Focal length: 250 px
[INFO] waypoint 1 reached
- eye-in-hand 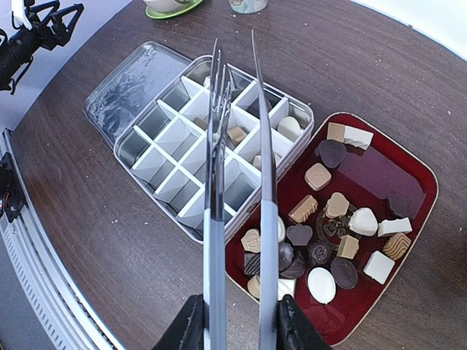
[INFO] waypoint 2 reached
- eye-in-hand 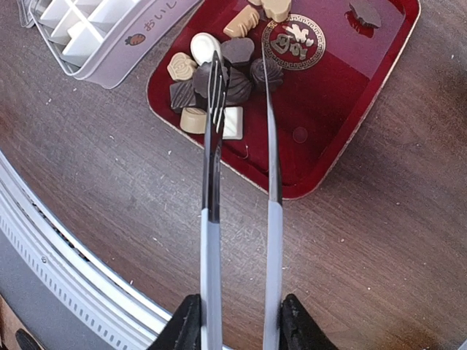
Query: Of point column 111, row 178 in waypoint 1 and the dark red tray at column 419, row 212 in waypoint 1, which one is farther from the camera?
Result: Point column 111, row 178 in waypoint 1
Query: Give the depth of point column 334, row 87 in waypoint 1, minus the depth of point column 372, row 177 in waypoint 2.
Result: 12.8 cm
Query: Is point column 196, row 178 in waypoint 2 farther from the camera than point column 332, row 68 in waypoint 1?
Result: Nope
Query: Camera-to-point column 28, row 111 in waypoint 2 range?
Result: 25.3 cm
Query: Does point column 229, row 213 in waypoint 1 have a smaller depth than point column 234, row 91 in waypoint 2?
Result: Nope
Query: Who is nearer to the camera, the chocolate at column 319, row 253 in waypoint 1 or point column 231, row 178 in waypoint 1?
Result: The chocolate at column 319, row 253 in waypoint 1
